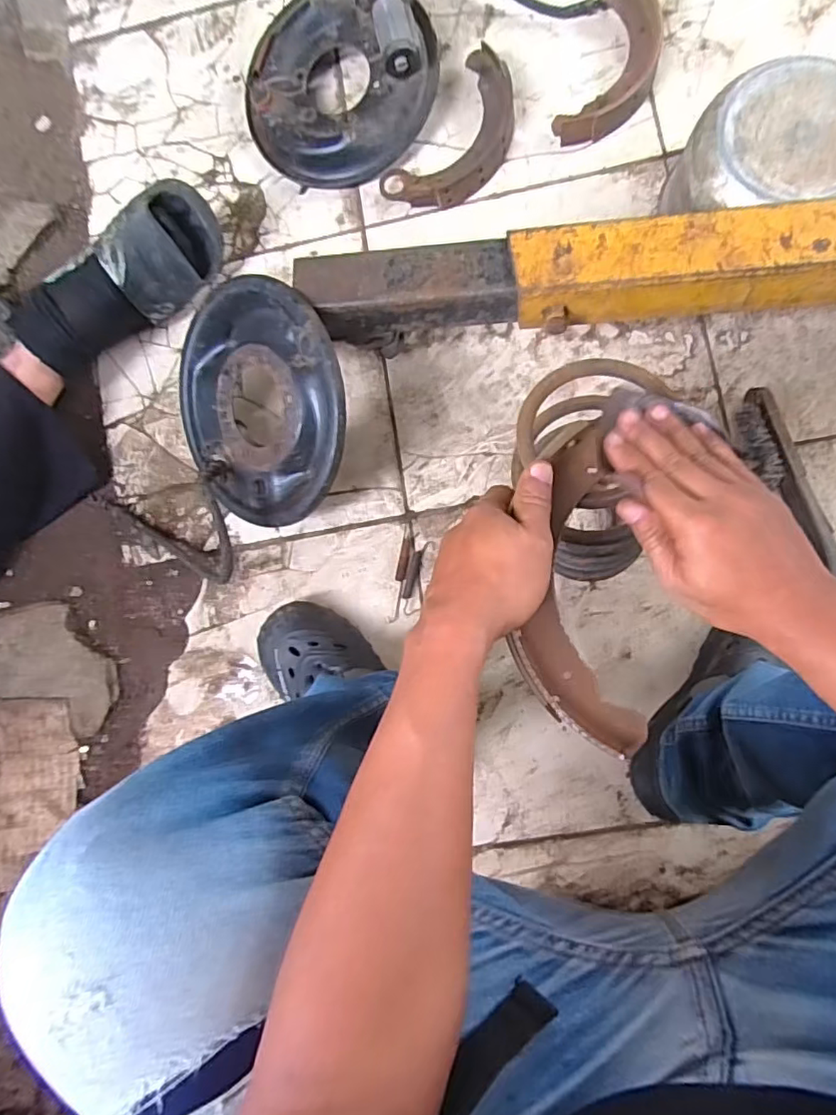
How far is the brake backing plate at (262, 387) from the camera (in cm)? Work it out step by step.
Edge pixels: (263, 275), (262, 527)
True size across the view ≈ 29.4 cm
Size in pixels = √((263 − 262)² + (527 − 275)²) = 252 px
Focal length ≈ 570 px
Depth = focal length × true size ÷ size in pixels = 570 × 29.4 ÷ 252 = 66.5 cm
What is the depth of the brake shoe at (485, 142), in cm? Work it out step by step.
Edge pixels: (498, 56), (395, 202)
True size across the view ≈ 23.7 cm
Size in pixels = √((498 − 395)² + (202 − 56)²) = 179 px
Depth = focal length × true size ÷ size in pixels = 570 × 23.7 ÷ 179 = 75.5 cm
